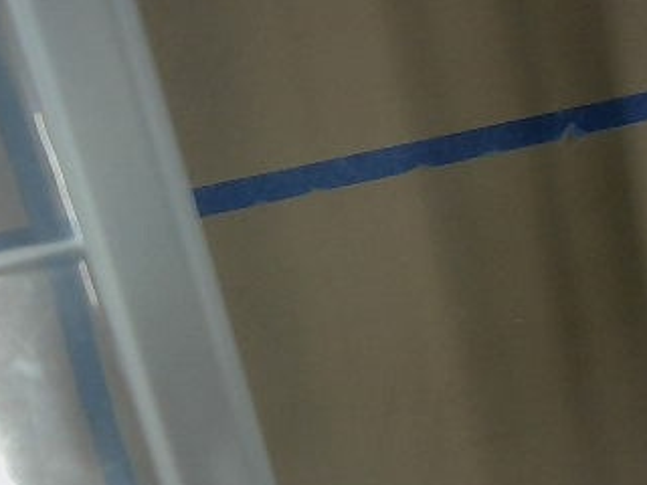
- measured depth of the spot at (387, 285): 32.5 centimeters
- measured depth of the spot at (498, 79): 30.7 centimeters
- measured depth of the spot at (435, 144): 31.2 centimeters
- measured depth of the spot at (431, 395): 33.8 centimeters
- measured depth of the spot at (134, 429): 33.4 centimeters
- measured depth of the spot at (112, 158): 30.6 centimeters
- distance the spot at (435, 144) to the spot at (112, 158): 10.5 centimeters
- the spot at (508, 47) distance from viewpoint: 30.5 centimeters
